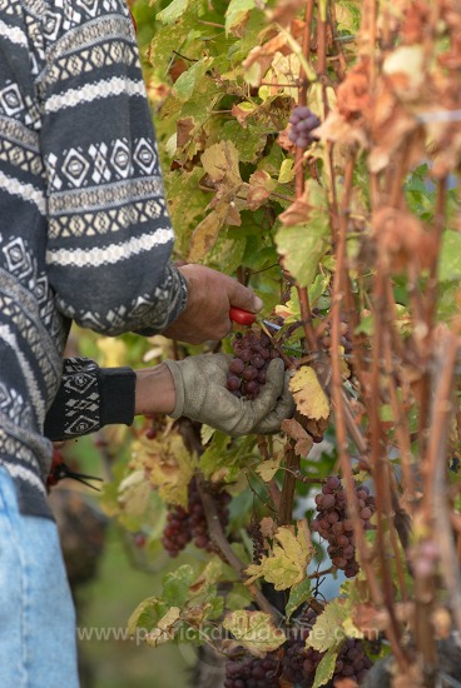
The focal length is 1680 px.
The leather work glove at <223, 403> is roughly 0.1 meters across.
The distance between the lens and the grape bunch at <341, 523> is 2.5 meters.
